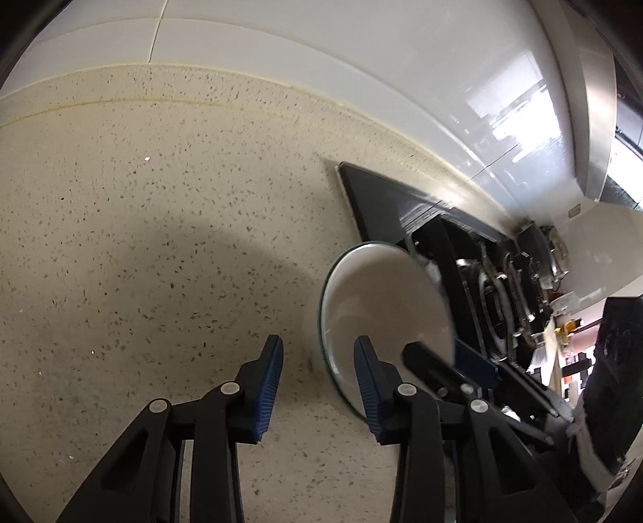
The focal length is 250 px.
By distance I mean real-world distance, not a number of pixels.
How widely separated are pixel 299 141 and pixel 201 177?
12.6 centimetres

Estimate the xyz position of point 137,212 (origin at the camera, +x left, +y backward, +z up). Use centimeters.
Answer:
(12.1, -12.9, 4.3)

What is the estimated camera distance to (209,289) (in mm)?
139

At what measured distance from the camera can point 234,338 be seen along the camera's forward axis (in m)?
0.136

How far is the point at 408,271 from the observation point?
156 millimetres

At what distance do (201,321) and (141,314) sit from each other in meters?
0.037

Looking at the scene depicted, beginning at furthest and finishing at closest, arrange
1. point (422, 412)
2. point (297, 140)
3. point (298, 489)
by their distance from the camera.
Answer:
1. point (297, 140)
2. point (298, 489)
3. point (422, 412)

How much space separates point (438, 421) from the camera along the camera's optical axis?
0.199ft

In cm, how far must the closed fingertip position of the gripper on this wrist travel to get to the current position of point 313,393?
4.2

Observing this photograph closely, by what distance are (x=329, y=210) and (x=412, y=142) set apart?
23.7 cm

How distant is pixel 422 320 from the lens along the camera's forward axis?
0.161m

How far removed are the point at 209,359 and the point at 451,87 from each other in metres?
0.406

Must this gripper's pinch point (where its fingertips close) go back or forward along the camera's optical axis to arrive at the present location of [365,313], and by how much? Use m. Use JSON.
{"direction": "forward", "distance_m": 0.034}

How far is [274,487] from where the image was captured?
0.348 ft

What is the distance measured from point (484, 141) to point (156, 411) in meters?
0.544

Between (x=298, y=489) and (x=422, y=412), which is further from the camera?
(x=298, y=489)

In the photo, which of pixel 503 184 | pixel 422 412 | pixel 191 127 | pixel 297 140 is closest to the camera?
pixel 422 412

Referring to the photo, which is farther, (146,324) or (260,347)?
(260,347)

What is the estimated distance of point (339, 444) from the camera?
0.453ft

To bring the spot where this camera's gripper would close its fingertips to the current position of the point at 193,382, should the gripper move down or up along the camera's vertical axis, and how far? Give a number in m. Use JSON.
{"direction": "down", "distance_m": 0.022}

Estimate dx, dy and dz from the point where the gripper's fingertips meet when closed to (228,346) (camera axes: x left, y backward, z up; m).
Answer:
(0.051, -0.001, -0.005)

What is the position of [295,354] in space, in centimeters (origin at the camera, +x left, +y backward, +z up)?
(1.4, -15.1, -4.9)

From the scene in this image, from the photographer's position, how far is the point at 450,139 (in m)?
0.331

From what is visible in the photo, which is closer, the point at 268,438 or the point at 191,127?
the point at 268,438

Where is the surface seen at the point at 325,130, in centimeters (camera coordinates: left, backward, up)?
(-0.9, -27.1, 18.2)

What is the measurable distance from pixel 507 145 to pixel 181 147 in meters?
0.556

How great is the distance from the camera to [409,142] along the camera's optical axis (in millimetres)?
329
